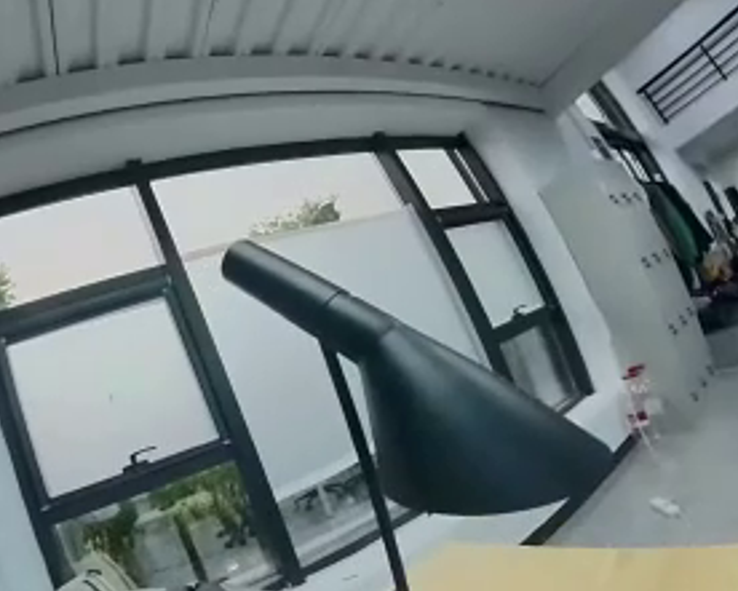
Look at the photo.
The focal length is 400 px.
Question: Give me the range from the camera to the surface at (538, 316).
[A] 1.40 meters
[B] 0.94 meters
[C] 2.09 meters
[D] 3.12 meters
Answer: D

Question: Depth reading at the surface at (346, 244)?
[A] 2.43 meters
[B] 0.26 meters
[C] 0.54 meters
[D] 1.15 meters
Answer: A

Question: What distance is there between the surface at (437, 303) and the surface at (241, 65)?
[A] 0.60 meters
[B] 1.72 meters
[C] 1.02 meters
[D] 0.36 meters
Answer: B

Question: From the camera, how far is the surface at (92, 466)?
[A] 0.63 meters
[B] 2.38 meters
[C] 0.32 meters
[D] 1.22 meters
Answer: D

Question: Now determine: the surface at (241, 65) or the surface at (437, 303), which is farther from the camera?
[A] the surface at (241, 65)
[B] the surface at (437, 303)
Answer: B

